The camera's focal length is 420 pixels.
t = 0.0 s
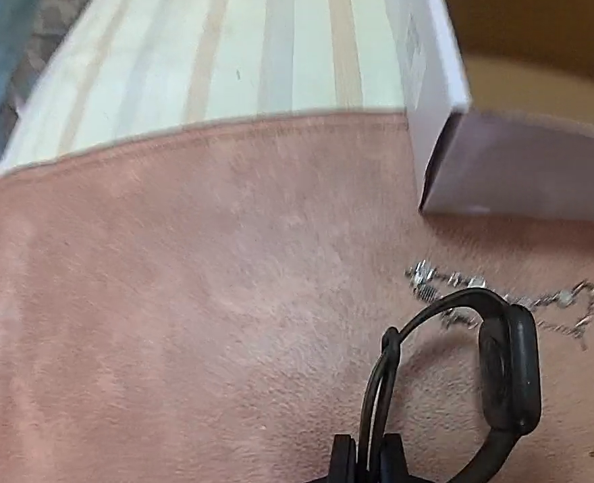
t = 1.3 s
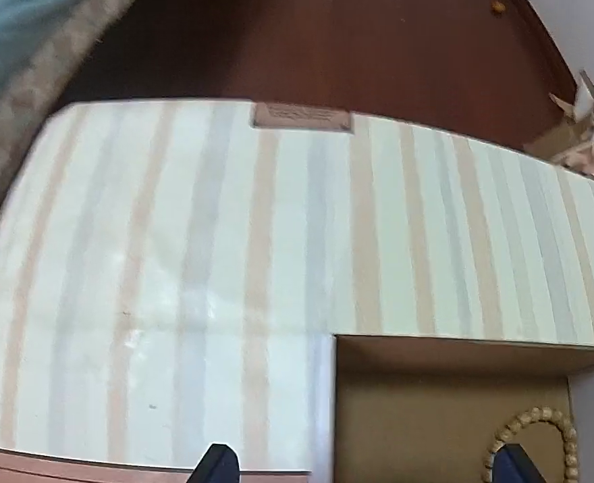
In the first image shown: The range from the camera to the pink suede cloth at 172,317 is 0.167m.
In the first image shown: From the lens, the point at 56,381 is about 0.161m away.
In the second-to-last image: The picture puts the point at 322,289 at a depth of 0.165m.
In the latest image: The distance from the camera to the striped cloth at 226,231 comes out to 0.259m.
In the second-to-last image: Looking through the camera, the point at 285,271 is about 0.170m away.
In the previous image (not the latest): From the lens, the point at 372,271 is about 0.166m away.
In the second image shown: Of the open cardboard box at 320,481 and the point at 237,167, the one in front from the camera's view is the open cardboard box at 320,481.
